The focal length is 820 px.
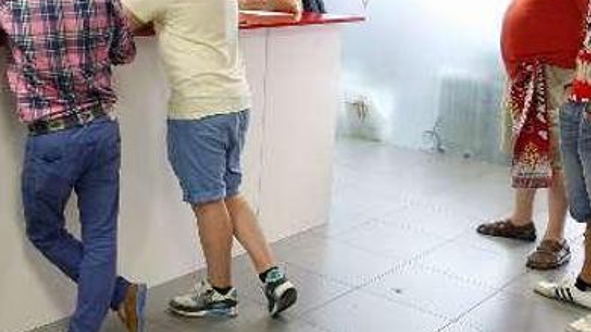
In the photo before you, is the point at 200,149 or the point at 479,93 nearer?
the point at 200,149

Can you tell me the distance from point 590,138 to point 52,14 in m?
1.98

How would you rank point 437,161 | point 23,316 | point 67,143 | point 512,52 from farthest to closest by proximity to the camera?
point 437,161, point 512,52, point 23,316, point 67,143

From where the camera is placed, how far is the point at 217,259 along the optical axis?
3135 mm

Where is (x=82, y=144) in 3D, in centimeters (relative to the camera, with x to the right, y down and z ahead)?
(-65, -6, 245)

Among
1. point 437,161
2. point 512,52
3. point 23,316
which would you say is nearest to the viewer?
point 23,316

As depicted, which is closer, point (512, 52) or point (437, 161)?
point (512, 52)

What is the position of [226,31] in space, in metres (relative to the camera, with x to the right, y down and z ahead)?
(-0.24, -0.47, 2.84)

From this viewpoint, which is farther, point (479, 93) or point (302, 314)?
point (479, 93)

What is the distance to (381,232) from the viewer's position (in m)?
4.36

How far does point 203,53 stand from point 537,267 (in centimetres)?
201

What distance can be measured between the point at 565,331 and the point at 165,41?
1844mm

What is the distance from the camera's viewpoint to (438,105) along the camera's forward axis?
6491 mm

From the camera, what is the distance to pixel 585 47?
125 inches

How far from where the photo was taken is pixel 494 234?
4437 mm

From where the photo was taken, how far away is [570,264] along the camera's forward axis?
4.11 metres

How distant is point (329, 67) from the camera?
167 inches

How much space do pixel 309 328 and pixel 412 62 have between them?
383 cm

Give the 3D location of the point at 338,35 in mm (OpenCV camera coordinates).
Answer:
(218, -677, 4307)

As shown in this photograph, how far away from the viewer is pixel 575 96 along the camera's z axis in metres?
3.26

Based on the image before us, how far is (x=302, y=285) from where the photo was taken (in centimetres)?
359

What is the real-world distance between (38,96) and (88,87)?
0.16m

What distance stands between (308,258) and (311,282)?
0.98 ft
